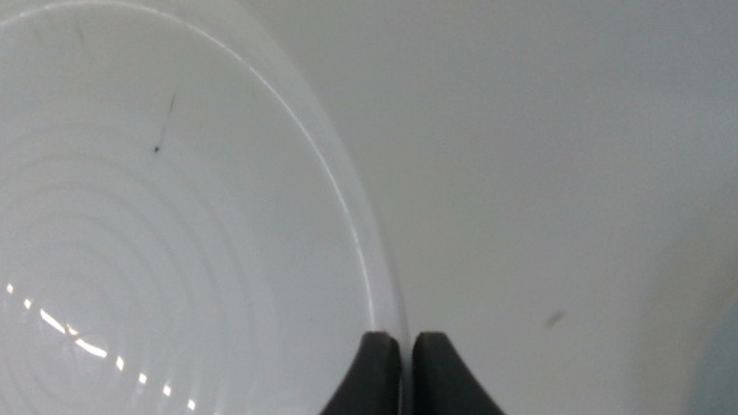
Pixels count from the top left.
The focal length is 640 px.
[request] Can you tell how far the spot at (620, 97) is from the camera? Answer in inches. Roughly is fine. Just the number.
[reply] 9
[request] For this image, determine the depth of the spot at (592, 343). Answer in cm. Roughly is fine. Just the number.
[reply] 22
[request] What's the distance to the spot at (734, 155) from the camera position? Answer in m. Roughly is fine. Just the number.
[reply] 0.22
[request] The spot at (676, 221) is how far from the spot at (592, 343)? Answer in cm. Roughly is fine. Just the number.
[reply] 5
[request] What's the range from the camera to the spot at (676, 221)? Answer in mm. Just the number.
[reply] 220
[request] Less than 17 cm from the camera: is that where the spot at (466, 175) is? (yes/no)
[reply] no
